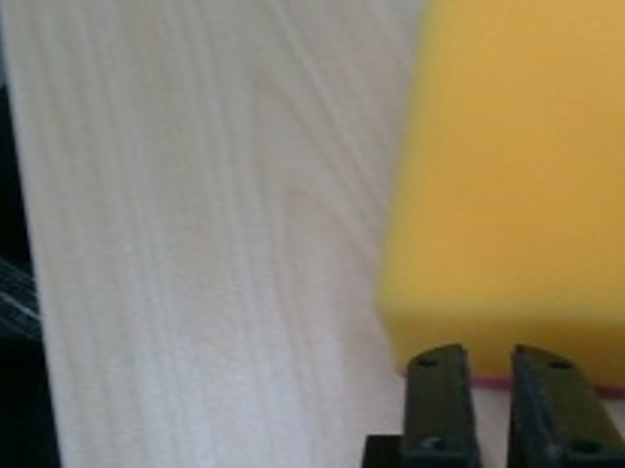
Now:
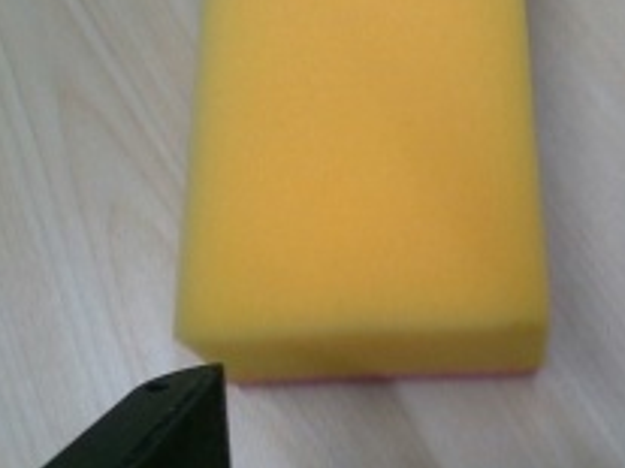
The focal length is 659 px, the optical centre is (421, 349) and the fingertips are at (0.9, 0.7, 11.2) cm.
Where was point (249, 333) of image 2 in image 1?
[452, 310]
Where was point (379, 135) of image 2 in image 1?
[609, 123]
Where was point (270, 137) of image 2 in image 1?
[488, 118]
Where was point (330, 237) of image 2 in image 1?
[551, 219]
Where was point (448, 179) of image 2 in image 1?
out of view
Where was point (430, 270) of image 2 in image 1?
out of view
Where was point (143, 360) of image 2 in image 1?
[309, 346]
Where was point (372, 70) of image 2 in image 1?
[604, 61]
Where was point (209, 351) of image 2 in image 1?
[402, 329]
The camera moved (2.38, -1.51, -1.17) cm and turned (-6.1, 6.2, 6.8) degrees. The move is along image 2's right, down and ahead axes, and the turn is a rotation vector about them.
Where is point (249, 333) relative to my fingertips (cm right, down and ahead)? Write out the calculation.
Match in image 1: (452, 310)
Lens distortion: small
With the camera's turn undone = (452, 310) rotated by (6.1, -6.2, -6.8) degrees = (372, 240)
Disparity in x = 372 - 249 = 123 px
Pixels from centre = 372 - 421 = -49 px
Depth = (focal length * move right - pixels from centre * move ahead) / disparity = (659 * 2.38 - (-49) * (-1.17)) / 123 = (1568.42 - 57.33) / 123 = 1511.09 / 123 = 12.3 cm
Right of the camera = (x - centre x) * depth / focal length = (249 - 421) * 12.3 / 659 = -3.2 cm
Down from the camera = (y - centre y) * depth / focal length = (333 - 349) * 12.3 / 659 = -0.3 cm
Offset = (right, down, depth) - fingertips = (-3.2, -0.3, 12.3) - (0.9, 0.7, 11.2) = (-4.1, -1.0, 1.1) cm
Between the fingers? maybe
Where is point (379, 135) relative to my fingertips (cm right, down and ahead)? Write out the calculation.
Match in image 1: (609, 123)
Lens distortion: small
With the camera's turn undone = (609, 123) rotated by (6.1, -6.2, -6.8) degrees = (508, 30)
Disparity in x = 508 - 379 = 129 px
Pixels from centre = 508 - 421 = 87 px
Depth = (focal length * move right - pixels from centre * move ahead) / disparity = (659 * 2.38 - 87 * (-1.17)) / 129 = (1568.42 - (-101.79)) / 129 = 1670.21 / 129 = 12.9 cm
Right of the camera = (x - centre x) * depth / focal length = (379 - 421) * 12.9 / 659 = -0.8 cm
Down from the camera = (y - centre y) * depth / focal length = (135 - 349) * 12.9 / 659 = -4.2 cm
Offset = (right, down, depth) - fingertips = (-0.8, -4.2, 12.9) - (0.9, 0.7, 11.2) = (-1.7, -4.9, 1.7) cm
Between the fingers? no
